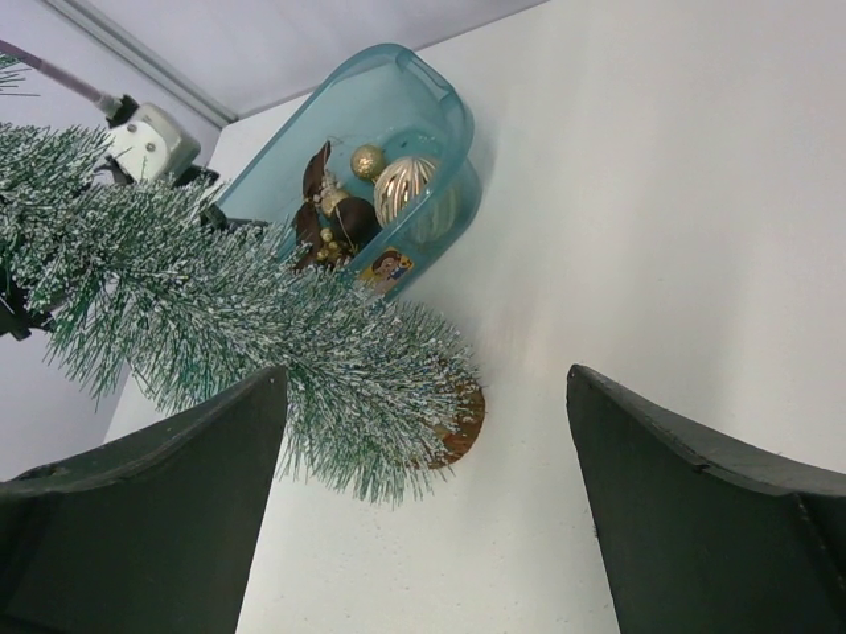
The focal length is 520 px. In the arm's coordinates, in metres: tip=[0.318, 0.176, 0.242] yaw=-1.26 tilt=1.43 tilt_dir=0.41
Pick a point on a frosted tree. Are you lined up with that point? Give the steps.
Frosted tree: at (198, 307)
Where the gripper would land, going straight down: (641, 495)
Error right in the picture ≈ -0.133 m
Error up in the picture ≈ 0.068 m
Picture right, in the arm's axes = (cos(yaw), sin(yaw)) = (cos(-1.26), sin(-1.26)) = (0.306, -0.952)
Picture up, in the arm's axes = (-sin(yaw), cos(yaw)) = (0.952, 0.306)
Move = error right * picture right + error up * picture up = -0.133 * (0.306, -0.952) + 0.068 * (0.952, 0.306) = (0.024, 0.147) m
New position = tip + move = (0.318, 0.176) + (0.024, 0.147) = (0.342, 0.323) m
Distance to move = sqrt(0.024^2 + 0.147^2) = 0.149 m
Lined up (within 0.02 m)? 0.149 >= 0.02, so no
